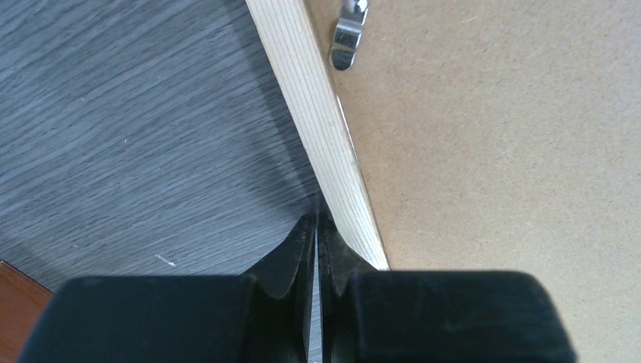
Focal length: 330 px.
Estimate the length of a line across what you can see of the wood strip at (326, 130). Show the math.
True size ≈ 1.6 cm
Endpoints: (301, 140), (345, 123)
Size in pixels = √((345 − 301)² + (140 − 123)²) = 47 px
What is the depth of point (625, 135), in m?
0.122
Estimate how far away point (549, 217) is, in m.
0.143
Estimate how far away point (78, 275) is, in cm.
16.1
